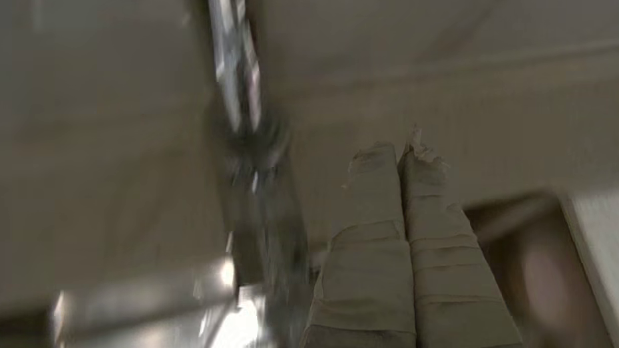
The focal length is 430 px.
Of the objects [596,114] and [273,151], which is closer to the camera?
[273,151]

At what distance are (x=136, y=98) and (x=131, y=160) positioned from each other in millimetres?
59

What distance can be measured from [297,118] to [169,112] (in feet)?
0.32

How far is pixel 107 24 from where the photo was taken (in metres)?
0.24

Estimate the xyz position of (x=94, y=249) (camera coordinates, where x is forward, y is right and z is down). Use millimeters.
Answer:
(315, -149, 53)

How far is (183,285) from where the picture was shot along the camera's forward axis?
1.046 ft

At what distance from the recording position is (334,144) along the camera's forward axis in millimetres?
357

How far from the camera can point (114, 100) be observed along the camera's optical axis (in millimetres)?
294

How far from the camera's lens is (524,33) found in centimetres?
31.3

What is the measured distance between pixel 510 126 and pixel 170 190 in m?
0.29

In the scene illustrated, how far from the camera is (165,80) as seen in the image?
0.30m

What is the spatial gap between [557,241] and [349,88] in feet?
0.73

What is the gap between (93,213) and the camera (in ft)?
1.06

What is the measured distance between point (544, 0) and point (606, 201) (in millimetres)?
188

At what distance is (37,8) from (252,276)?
17.6 cm

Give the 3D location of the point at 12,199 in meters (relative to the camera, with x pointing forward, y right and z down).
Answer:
(0.323, -0.207, 0.019)

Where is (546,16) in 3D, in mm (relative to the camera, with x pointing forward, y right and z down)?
(299, 174, -116)

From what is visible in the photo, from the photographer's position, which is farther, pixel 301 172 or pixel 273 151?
pixel 301 172

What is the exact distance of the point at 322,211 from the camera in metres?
0.34

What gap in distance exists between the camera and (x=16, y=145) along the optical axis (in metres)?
0.31
